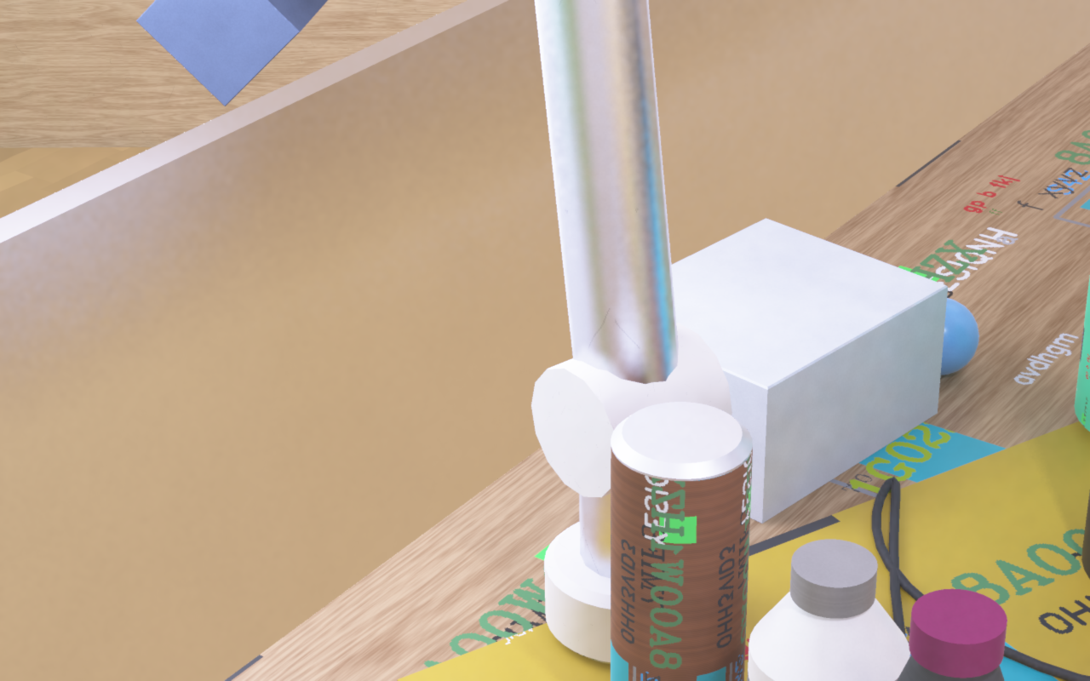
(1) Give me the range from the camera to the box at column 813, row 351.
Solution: 996 millimeters
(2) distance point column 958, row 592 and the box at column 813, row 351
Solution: 304 millimeters
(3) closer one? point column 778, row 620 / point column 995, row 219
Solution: point column 778, row 620
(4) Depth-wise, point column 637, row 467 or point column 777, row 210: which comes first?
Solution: point column 637, row 467
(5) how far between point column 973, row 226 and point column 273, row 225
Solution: 414 millimeters
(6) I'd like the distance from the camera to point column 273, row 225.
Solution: 1158 millimeters
